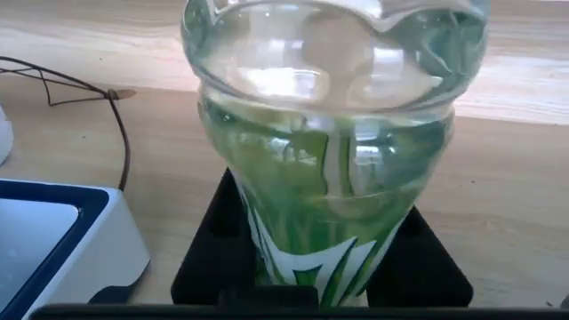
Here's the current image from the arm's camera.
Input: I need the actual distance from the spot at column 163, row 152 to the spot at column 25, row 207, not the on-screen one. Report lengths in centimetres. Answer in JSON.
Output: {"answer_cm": 18.6}
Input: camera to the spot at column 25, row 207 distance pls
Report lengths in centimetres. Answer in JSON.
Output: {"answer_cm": 15.6}
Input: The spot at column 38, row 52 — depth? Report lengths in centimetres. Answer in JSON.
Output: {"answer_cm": 52.1}
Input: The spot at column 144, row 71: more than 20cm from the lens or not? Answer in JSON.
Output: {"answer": true}
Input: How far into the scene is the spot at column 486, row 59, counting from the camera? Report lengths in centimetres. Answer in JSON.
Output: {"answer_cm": 36.5}
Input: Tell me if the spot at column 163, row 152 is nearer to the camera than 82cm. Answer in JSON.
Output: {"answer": true}
